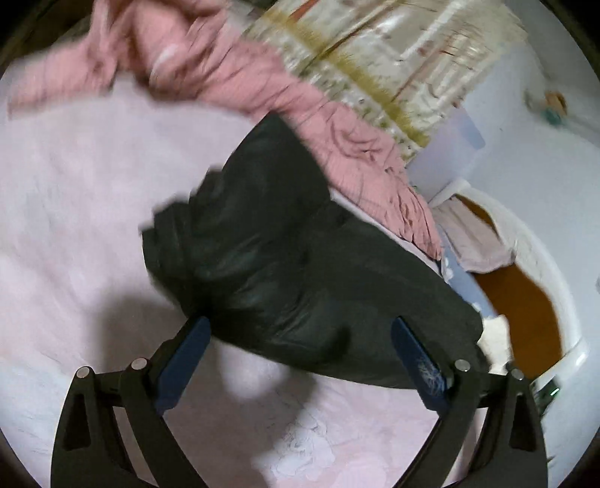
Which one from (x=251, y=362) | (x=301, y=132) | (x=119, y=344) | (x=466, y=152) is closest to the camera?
(x=119, y=344)

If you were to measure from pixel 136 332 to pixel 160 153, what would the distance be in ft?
0.705

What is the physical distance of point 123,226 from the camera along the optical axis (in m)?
0.144

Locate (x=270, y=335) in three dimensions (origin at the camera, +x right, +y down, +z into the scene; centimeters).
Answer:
(-1.7, 5.3, 13.6)

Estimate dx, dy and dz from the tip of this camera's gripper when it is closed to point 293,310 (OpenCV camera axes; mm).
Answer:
(-3, 4, 14)

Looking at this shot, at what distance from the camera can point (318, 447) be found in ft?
0.420

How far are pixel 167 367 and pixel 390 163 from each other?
918 mm

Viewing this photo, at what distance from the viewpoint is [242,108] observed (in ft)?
1.525

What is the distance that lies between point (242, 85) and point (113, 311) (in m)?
0.522

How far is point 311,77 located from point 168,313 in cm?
120.2

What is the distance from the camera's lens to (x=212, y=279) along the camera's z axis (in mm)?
115

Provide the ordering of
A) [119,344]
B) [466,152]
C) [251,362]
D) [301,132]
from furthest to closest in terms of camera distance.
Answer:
[466,152], [301,132], [251,362], [119,344]

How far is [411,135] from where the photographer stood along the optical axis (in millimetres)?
1106

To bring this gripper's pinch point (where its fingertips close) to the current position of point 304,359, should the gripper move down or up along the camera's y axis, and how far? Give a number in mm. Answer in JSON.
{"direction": "down", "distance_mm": 42}

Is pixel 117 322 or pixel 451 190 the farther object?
pixel 451 190

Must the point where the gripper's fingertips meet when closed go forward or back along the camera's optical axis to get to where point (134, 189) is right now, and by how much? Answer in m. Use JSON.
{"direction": "forward", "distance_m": 0.040}

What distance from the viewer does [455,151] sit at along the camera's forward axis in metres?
1.204

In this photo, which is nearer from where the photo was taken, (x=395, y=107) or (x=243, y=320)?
(x=243, y=320)

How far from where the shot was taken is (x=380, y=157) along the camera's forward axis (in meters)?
0.755

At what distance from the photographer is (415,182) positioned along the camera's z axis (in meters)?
1.385

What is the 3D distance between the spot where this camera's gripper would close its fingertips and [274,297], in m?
0.016

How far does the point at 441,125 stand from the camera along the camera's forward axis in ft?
3.605

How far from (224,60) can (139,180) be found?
0.427 metres

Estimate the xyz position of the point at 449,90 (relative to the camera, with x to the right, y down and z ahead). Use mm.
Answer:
(882, -935, 878)

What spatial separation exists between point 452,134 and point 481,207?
51.6 centimetres

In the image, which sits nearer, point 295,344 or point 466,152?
point 295,344

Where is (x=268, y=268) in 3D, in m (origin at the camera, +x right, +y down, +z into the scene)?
(-0.018, 0.011, 0.137)
